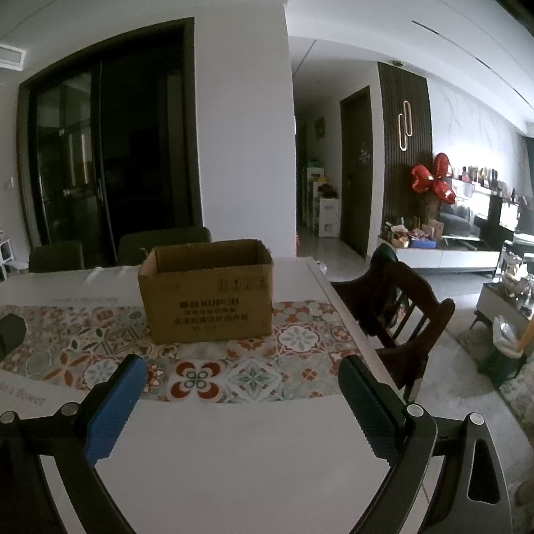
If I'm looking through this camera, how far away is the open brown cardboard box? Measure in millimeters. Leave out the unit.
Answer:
417
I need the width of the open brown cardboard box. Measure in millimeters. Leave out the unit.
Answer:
227
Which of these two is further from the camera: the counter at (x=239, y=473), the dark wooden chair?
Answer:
dark wooden chair
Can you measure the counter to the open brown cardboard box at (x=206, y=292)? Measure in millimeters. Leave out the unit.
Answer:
281
